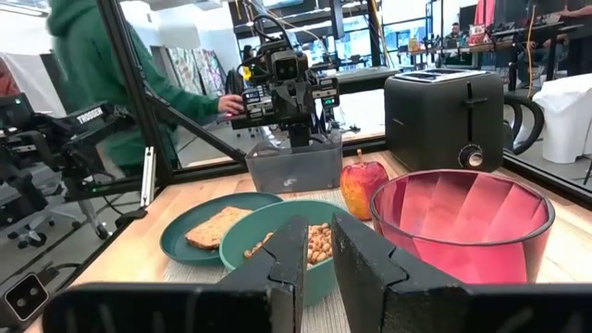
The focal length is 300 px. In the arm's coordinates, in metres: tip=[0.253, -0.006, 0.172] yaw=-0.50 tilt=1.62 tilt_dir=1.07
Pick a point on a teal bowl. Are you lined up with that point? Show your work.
Teal bowl: at (264, 221)
Spot straight below the gripper: below the picture
Gap right in the picture ≈ -0.070 m
Gap up in the picture ≈ 0.261 m
Picture right, in the arm's axes = (cos(yaw), sin(yaw)) = (cos(-0.50), sin(-0.50)) = (0.878, -0.479)
Picture up, in the arm's axes = (-sin(yaw), cos(yaw)) = (0.479, 0.878)
Move = gap right * picture right + gap up * picture up = -0.070 * (0.878, -0.479) + 0.261 * (0.479, 0.878) = (0.064, 0.263) m
Target = tip + move = (0.253, -0.006) + (0.064, 0.263) = (0.317, 0.257) m
Length of the move = sqrt(0.064^2 + 0.263^2) = 0.271 m
Lined up (within 0.02 m)? 0.271 >= 0.02, so no
